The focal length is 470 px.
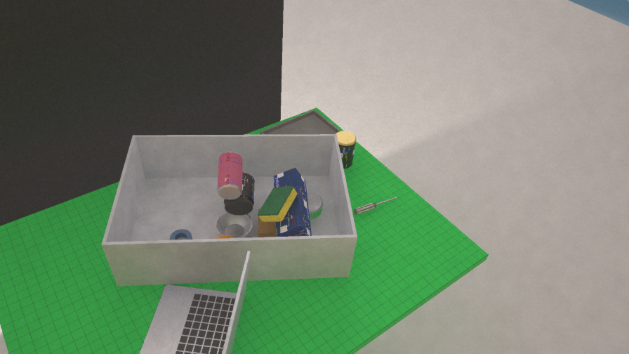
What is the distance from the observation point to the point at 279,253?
1.175 m

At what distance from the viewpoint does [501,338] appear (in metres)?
2.058

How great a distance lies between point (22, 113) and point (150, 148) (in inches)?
16.28

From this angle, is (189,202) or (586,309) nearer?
(189,202)

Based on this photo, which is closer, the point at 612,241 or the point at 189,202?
the point at 189,202

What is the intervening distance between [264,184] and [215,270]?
382mm

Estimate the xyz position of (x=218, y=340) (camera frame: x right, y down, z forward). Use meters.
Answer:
(-0.225, 0.383, 1.108)

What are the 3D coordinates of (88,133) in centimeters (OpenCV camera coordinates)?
(-76.7, -14.7, 160.5)

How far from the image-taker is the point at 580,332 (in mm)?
2105

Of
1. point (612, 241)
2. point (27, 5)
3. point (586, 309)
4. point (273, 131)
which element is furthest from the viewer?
point (612, 241)

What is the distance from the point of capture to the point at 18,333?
1.099 m

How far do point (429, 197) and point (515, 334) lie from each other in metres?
0.848

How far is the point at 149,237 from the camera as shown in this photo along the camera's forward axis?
132.1cm

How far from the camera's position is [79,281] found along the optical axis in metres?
1.208

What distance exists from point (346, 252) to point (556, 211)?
75.71 inches

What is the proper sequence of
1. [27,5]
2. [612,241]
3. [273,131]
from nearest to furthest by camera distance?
1. [27,5]
2. [273,131]
3. [612,241]

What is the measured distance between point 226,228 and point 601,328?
1.810m

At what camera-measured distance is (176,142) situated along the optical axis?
1.396 meters

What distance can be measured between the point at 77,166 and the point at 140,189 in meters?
0.392

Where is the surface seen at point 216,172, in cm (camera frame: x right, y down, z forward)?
(-31.0, -1.4, 149.5)

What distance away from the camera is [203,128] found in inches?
74.62

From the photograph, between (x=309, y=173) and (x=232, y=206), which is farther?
(x=309, y=173)

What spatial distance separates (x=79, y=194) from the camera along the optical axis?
1.730 m
